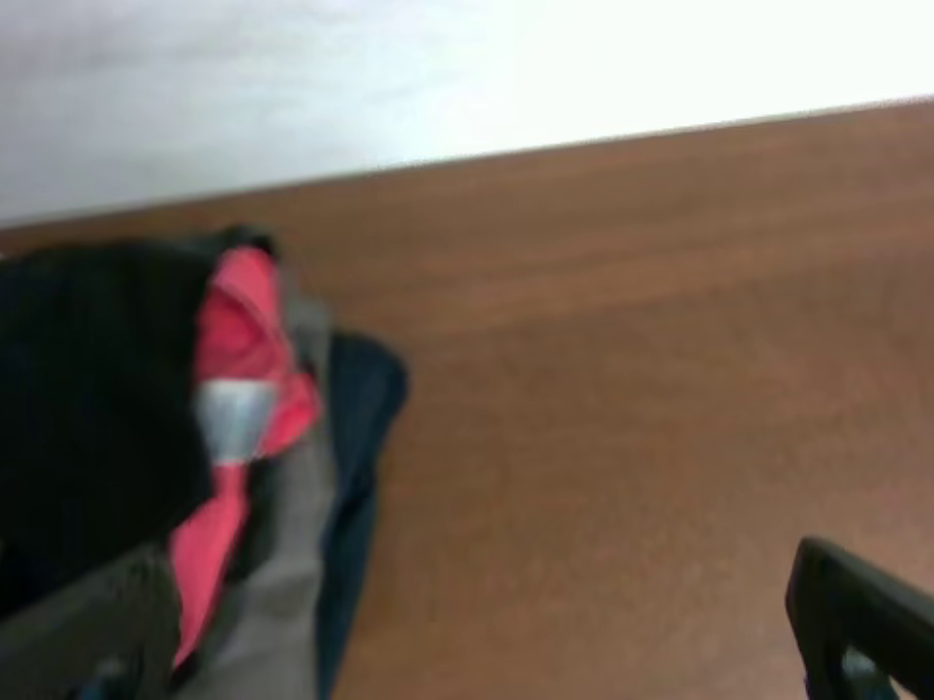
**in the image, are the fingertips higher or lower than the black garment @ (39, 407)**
lower

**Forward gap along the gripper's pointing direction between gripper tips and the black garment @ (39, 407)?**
13.3 centimeters

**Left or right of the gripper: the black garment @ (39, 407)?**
left

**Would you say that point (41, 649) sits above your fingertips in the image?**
no

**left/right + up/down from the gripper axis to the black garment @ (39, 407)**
left: 17.0 centimeters, down: 5.2 centimeters

